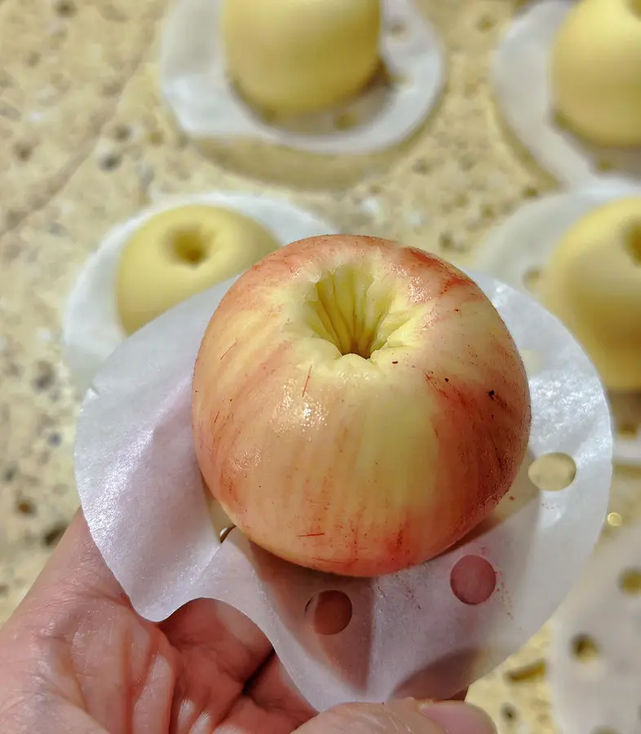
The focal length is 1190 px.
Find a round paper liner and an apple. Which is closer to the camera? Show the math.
Round paper liner: pixel (276, 590), depth ≈ 22.2 cm
Apple: pixel (358, 406), depth ≈ 19.4 cm
Comparison: 19.4 < 22.2
Closer to the camera: apple
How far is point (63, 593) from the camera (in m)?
0.226
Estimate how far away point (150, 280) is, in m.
0.286
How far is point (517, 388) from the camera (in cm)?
20.7
